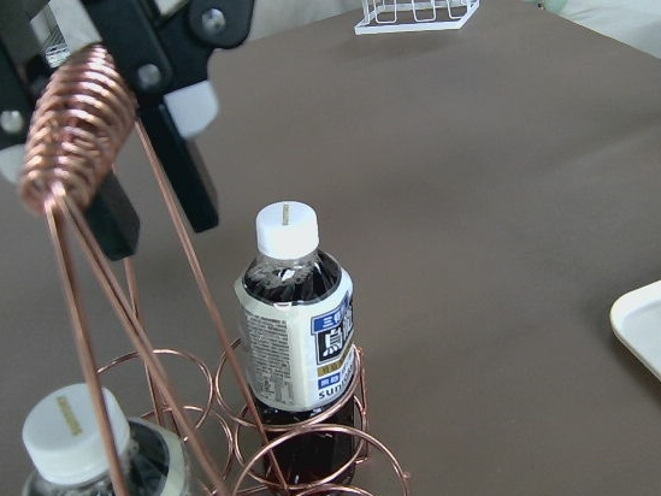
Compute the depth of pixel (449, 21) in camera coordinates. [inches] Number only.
42.2
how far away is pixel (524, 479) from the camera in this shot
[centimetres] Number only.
36.0
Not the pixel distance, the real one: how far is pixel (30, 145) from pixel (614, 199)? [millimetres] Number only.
565
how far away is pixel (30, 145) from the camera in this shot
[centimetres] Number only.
11.3
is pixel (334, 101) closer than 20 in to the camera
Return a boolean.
False
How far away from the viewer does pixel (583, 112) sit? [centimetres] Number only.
70.3
